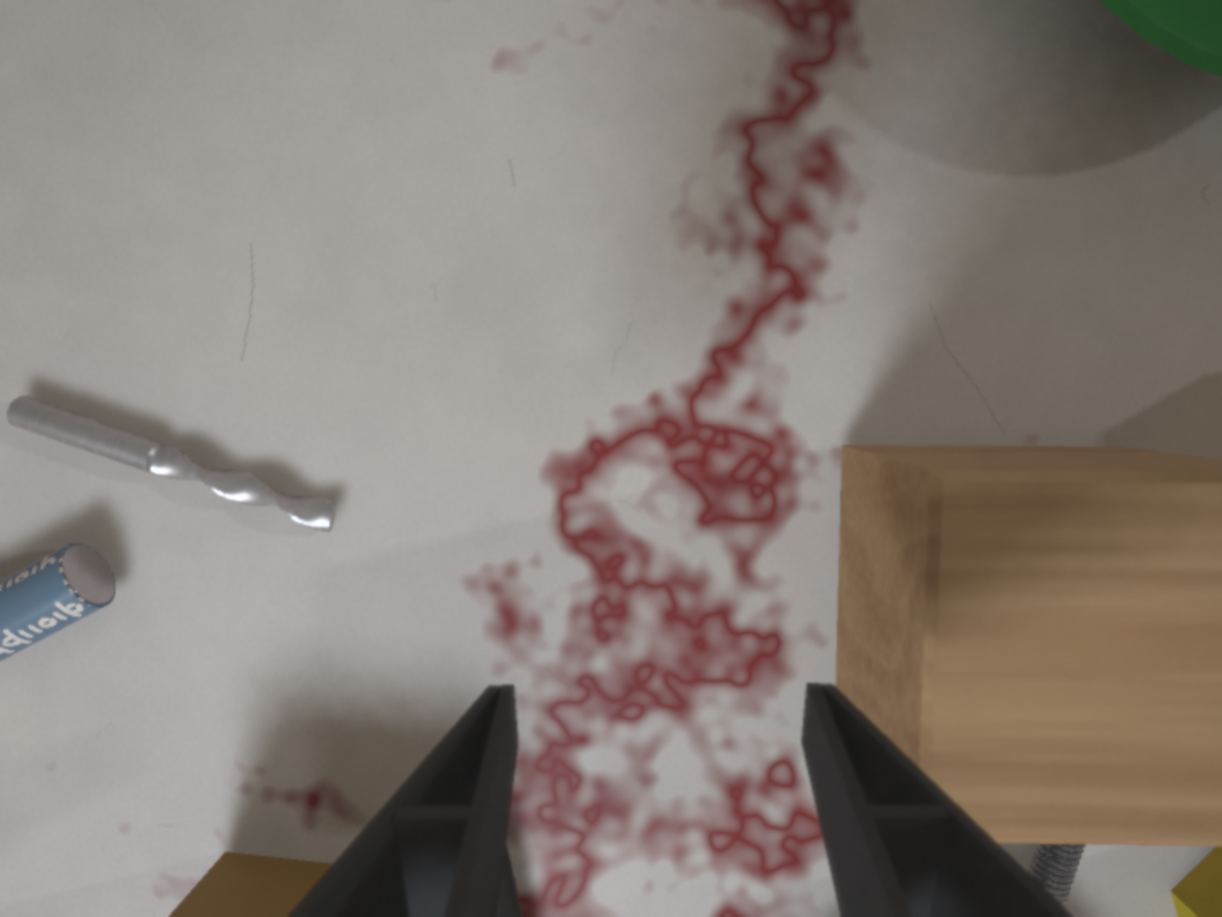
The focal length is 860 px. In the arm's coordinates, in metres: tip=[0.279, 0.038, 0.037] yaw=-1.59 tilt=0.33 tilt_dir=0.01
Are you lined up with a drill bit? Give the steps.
Drill bit: at (162, 461)
Going straight down, the gripper lands at: (650, 595)
Gap right in the image ~ -0.098 m
Gap up in the image ~ 0.028 m
Image right, in the arm's axes = (cos(yaw), sin(yaw)) = (cos(-1.59), sin(-1.59)) = (-0.019, -1.000)
Image up, in the arm's axes = (-sin(yaw), cos(yaw)) = (1.000, -0.019)
Move = gap right * image right + gap up * image up = -0.098 * (-0.019, -1.000) + 0.028 * (1.000, -0.019) = (0.030, 0.097) m
Target = tip + move = (0.279, 0.038) + (0.030, 0.097) = (0.309, 0.135) m
Distance to move = sqrt(0.030**2 + 0.097**2) = 0.102 m
Lined up (within 0.02 m)? 0.102 >= 0.02, so no
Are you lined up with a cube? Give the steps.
Cube: at (1041, 632)
Going straight down, the gripper lands at: (650, 595)
Gap right in the image ~ 0.054 m
Gap up in the image ~ 0.008 m, ignoring height (the point only appears below the landing spot because of the viewpoint)
Image right, in the arm's axes = (cos(yaw), sin(yaw)) = (cos(-1.59), sin(-1.59)) = (-0.019, -1.000)
Image up, in the arm's axes = (-sin(yaw), cos(yaw)) = (1.000, -0.019)
Move = gap right * image right + gap up * image up = 0.054 * (-0.019, -1.000) + 0.008 * (1.000, -0.019) = (0.007, -0.054) m
Target = tip + move = (0.279, 0.038) + (0.007, -0.054) = (0.286, -0.016) m
Distance to move = sqrt(0.007**2 + (-0.054)**2) = 0.054 m
Lined up (within 0.02 m)? 0.054 >= 0.02, so no
